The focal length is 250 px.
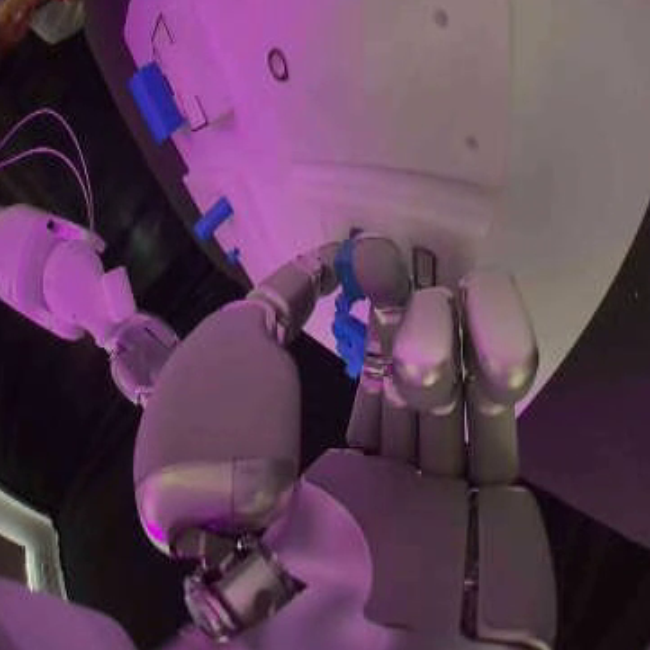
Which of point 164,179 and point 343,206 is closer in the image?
point 343,206

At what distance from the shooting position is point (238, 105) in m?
0.123

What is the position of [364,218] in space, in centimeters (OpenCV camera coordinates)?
(1.9, -4.2, 11.5)

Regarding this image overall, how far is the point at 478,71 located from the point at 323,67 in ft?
0.182

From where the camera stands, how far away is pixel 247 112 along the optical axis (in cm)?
12.1

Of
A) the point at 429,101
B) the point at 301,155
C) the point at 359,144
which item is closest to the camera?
the point at 429,101

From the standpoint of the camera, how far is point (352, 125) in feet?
0.267

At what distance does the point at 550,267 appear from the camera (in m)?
0.063

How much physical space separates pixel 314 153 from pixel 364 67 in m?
0.049

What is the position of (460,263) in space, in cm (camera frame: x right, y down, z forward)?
(5.7, -2.1, 9.2)

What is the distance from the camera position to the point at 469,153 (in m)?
0.059

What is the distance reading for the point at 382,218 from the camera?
10.7 cm

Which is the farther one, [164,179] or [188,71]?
[164,179]

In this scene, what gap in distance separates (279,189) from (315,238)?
0.119ft

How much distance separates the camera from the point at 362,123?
0.078 meters

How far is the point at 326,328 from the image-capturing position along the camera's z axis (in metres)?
0.274

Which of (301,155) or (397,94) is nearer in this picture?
(397,94)

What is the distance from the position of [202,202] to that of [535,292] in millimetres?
319

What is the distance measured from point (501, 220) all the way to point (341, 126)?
0.222ft

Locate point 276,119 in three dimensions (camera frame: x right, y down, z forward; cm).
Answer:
(-2.6, -8.5, 10.8)

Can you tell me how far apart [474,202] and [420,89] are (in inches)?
1.43

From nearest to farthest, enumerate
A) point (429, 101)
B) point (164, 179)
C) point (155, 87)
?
point (429, 101)
point (155, 87)
point (164, 179)

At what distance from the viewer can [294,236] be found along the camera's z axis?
0.179 metres
